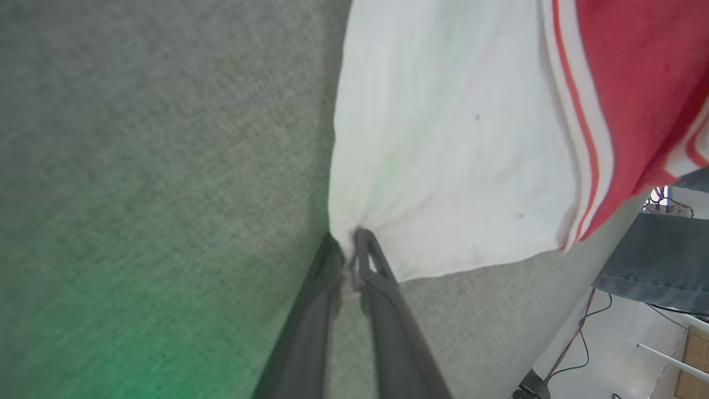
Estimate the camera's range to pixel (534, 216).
Roughly 14.7 cm.

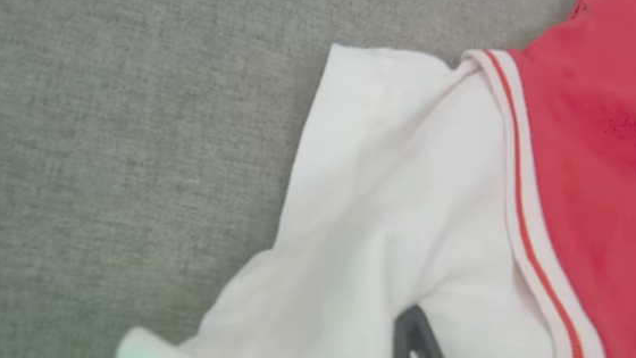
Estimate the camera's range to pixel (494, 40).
Roughly 20.7 cm.

